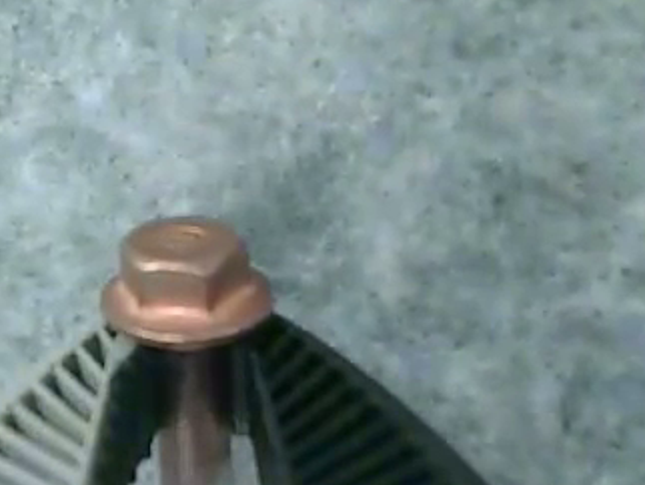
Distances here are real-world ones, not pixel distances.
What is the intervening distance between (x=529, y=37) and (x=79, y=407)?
0.097 meters

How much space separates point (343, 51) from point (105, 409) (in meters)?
0.076

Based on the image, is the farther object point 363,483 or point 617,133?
point 617,133

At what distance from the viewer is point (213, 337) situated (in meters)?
0.109

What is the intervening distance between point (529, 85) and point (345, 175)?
1.35 inches

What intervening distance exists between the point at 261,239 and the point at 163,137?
0.077 feet

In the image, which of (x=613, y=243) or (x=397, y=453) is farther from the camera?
(x=613, y=243)

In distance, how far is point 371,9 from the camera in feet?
0.493

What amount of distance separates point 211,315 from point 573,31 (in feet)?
0.277

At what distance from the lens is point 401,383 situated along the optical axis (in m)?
0.157

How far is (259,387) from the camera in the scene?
107mm

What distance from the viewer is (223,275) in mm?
109

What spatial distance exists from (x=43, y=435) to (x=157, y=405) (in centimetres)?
2.3

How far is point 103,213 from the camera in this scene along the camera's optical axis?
0.147 metres

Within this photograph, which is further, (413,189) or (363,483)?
(413,189)

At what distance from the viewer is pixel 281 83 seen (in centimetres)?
14.9

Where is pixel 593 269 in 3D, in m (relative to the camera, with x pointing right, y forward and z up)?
(0.046, 0.158, -0.004)

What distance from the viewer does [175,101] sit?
0.482 ft

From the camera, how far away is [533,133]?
15.5 centimetres

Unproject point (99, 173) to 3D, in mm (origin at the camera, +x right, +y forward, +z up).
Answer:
(-37, 147, 11)

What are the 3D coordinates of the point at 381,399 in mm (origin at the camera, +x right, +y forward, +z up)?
(7, 103, -18)
